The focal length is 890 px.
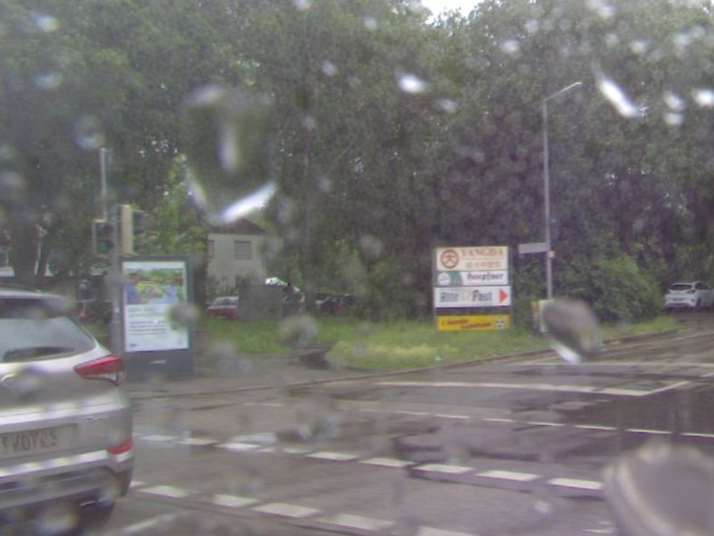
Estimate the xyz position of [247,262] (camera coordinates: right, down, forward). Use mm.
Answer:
(-8387, -418, 75823)

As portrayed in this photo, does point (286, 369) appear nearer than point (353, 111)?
Yes

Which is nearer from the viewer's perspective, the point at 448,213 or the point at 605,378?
the point at 605,378

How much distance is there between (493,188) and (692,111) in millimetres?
11589

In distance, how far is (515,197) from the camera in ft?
108

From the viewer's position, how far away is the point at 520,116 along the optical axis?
105 ft

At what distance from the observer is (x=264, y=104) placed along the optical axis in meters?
37.6

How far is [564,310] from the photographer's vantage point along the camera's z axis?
2964 cm

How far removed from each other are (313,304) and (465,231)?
33.2 ft

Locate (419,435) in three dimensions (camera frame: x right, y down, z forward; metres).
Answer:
(0.72, 1.83, 10.18)

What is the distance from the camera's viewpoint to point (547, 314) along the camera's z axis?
24.3m

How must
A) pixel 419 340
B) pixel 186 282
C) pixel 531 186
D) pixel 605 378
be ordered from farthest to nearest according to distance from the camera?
pixel 531 186
pixel 419 340
pixel 186 282
pixel 605 378

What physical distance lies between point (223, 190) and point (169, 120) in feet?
79.1

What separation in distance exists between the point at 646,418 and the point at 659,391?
10.3ft

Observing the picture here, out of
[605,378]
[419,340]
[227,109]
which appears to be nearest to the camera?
[605,378]

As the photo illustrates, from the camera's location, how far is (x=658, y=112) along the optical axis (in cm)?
3919

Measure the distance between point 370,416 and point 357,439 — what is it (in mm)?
2004

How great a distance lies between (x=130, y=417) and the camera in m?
5.55

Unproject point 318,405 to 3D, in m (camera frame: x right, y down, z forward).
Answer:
(-0.51, 1.92, 13.37)

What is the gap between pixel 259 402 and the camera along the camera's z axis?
47.0 ft

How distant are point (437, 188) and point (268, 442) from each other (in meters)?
27.2

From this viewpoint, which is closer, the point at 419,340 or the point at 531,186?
the point at 419,340

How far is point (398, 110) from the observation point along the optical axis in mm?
39056
